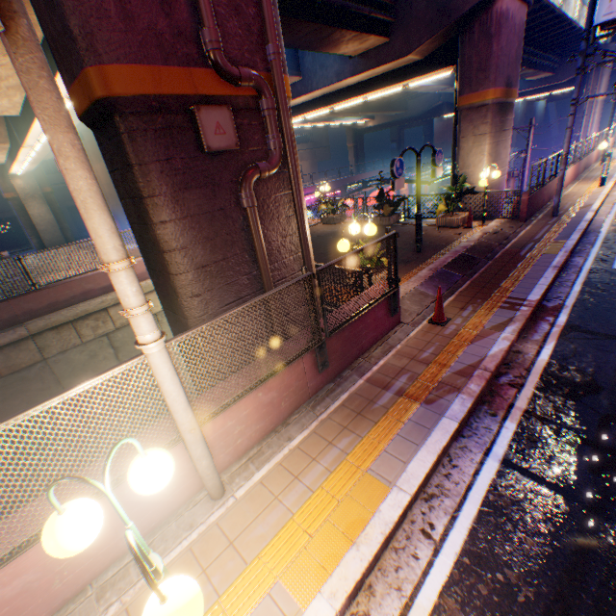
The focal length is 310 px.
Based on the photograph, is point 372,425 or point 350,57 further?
point 350,57

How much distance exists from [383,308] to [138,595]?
5513 millimetres

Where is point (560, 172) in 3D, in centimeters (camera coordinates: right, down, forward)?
(1004, -538, 1224)

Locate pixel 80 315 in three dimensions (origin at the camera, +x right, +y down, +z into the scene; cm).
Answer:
(-844, 27, 1142)

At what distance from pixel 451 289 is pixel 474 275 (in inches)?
48.5

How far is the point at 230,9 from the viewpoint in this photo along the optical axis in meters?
4.48

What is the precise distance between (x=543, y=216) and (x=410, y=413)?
44.3 feet

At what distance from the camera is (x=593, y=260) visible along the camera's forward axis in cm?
911

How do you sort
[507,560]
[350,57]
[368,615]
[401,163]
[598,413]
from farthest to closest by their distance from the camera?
[350,57] → [401,163] → [598,413] → [507,560] → [368,615]

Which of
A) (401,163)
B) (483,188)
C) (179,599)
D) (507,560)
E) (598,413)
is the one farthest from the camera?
(483,188)

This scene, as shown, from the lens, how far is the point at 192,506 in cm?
387

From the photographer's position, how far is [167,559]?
341cm

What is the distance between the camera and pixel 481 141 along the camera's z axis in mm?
12961

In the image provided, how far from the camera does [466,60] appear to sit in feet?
39.8

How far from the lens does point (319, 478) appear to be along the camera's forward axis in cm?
400

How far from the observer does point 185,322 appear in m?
5.36

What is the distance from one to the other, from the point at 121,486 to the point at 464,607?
11.8 feet

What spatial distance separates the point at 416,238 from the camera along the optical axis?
10.8m

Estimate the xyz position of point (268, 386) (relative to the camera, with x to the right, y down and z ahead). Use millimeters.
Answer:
(-589, 1157, 4543)

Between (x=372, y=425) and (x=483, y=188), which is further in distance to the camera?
(x=483, y=188)

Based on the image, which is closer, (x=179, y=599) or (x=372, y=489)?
(x=179, y=599)

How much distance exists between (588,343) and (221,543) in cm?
704

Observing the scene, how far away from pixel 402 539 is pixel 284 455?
5.78ft
